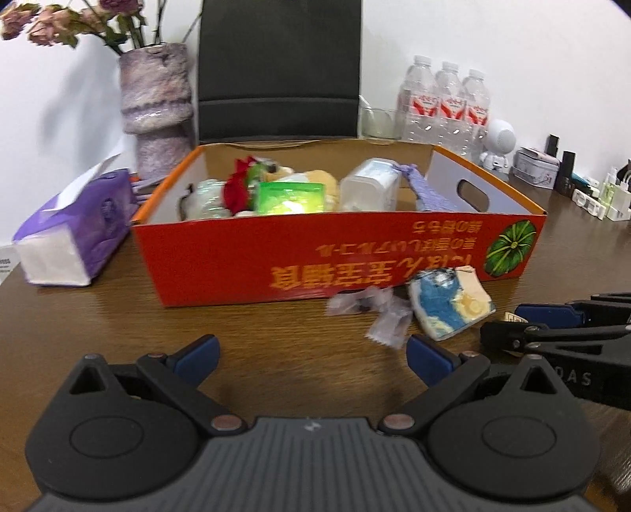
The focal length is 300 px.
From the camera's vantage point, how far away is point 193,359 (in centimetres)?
10.9

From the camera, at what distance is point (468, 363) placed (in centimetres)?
8.5

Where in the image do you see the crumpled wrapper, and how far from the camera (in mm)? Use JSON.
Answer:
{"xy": [392, 319], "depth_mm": 187}

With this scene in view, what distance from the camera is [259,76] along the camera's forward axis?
36.9 cm

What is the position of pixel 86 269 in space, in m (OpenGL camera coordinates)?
(-0.199, -0.004, -0.204)

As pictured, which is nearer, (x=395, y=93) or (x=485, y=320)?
(x=485, y=320)

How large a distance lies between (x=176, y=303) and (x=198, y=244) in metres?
0.057

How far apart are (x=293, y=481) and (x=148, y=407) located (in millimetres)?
40

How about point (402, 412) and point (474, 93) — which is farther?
point (474, 93)

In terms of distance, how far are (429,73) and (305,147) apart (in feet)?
1.033

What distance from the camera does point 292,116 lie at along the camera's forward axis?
16.00 inches

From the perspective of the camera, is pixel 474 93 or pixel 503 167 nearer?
pixel 474 93

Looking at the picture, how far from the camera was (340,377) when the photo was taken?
0.516 feet

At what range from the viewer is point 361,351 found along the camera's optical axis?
17.3 cm

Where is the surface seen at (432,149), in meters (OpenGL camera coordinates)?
(0.170, 0.164, -0.375)

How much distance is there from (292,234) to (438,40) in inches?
21.93

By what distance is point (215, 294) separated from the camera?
193mm

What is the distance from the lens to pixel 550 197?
1.569 ft
